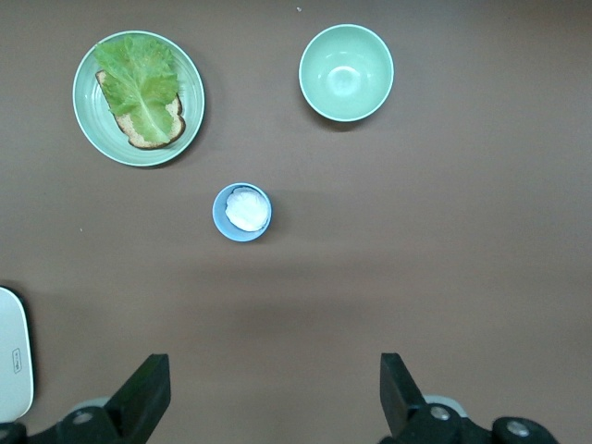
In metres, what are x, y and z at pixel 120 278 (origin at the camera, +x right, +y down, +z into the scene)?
(-0.298, 0.089, 0.597)

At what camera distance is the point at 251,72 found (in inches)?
22.07

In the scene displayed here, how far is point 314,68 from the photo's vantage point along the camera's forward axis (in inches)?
21.12

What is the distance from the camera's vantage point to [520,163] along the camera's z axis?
57.5 centimetres

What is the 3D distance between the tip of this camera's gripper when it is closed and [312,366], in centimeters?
48.4

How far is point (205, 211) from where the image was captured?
58.5cm

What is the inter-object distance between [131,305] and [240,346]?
19.7 centimetres

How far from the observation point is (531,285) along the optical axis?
59.8 cm

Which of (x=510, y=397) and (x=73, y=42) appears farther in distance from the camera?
(x=510, y=397)

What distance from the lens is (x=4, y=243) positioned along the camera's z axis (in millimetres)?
591

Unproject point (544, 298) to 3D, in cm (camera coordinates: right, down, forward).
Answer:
(41.5, 12.2, 60.0)

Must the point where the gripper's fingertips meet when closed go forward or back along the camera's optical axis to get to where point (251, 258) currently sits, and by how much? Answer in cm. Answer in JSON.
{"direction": "forward", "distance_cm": 42.9}

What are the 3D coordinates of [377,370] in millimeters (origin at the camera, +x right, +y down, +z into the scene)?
(135, 249, 614)

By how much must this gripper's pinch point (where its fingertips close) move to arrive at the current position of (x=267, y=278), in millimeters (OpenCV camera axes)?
(-42, 26, 432)

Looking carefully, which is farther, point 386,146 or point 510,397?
point 510,397

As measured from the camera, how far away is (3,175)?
578 millimetres

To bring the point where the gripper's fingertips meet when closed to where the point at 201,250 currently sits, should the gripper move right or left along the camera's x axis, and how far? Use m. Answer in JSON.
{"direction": "left", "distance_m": 0.151}

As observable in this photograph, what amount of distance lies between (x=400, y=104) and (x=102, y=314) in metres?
0.60

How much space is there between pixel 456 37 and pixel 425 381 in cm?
56.7

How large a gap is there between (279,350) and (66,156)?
1.553ft

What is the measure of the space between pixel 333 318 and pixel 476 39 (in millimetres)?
501

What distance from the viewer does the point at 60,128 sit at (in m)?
0.57

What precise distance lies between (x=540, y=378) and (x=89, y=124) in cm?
85.7

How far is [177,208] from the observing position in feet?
1.92
